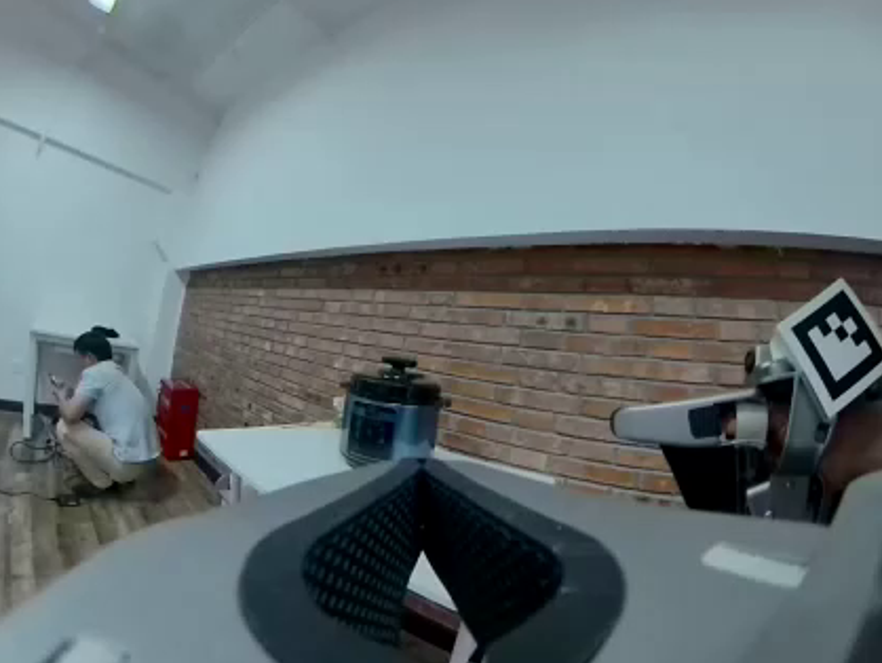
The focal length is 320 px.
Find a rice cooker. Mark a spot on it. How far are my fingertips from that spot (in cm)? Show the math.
Where the fingertips would meet: at (438, 449), depth ≈ 11.0 cm
Rice cooker: at (391, 410), depth ≈ 70.3 cm
Forward = object depth - fingertip depth = 70.3 - 11.0 = 59.3 cm
Right of the fingertips ≈ -6.5 cm
Down from the fingertips ≈ 19.1 cm
Total distance = √(forward² + right² + down²) = √(59.3² + (-6.5)² + 19.1²) = 62.6 cm
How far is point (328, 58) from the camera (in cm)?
179.8
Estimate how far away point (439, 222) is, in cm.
103.2
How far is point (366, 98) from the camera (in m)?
1.425
